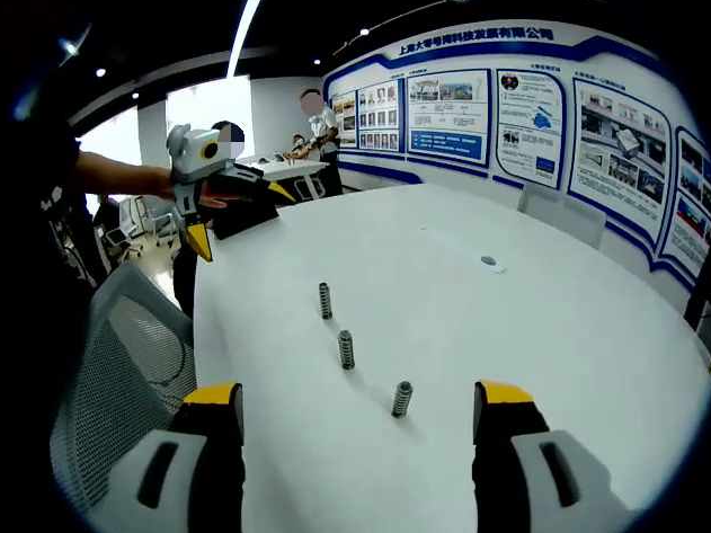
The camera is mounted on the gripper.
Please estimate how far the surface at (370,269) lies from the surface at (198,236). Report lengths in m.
0.325 m
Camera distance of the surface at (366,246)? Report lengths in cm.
56.0 cm
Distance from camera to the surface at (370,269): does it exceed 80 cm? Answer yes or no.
No
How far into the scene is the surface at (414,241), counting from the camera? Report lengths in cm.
57.7 cm
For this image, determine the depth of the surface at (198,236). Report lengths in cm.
21.8 cm
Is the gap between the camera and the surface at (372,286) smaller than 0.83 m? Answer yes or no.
Yes
